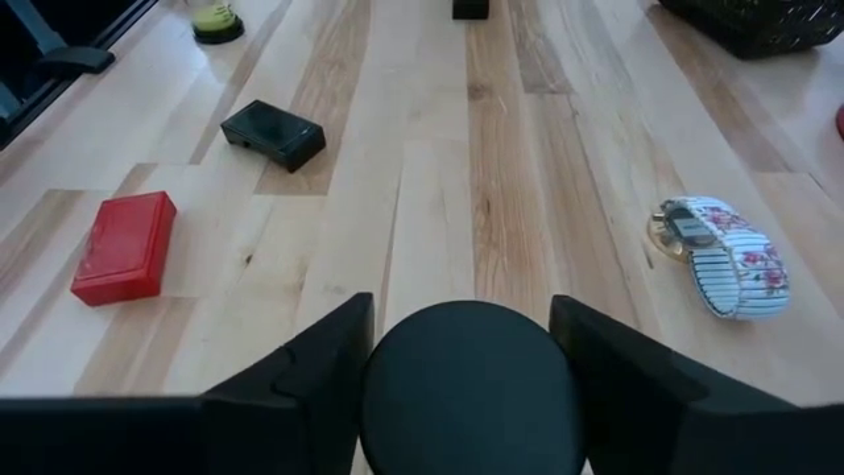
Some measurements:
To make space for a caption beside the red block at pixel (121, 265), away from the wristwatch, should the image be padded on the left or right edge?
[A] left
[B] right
A
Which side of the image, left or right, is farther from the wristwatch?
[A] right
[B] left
B
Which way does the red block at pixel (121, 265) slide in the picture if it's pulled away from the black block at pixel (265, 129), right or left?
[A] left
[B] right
A
